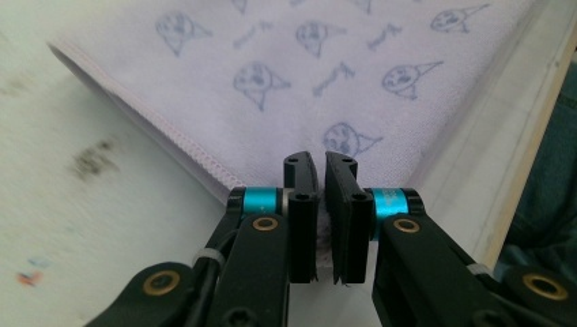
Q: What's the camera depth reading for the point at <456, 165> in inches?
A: 5.9 inches
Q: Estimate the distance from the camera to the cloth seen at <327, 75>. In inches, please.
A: 6.8 inches
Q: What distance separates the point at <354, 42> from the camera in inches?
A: 7.4 inches
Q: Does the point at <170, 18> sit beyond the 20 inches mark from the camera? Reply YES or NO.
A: NO
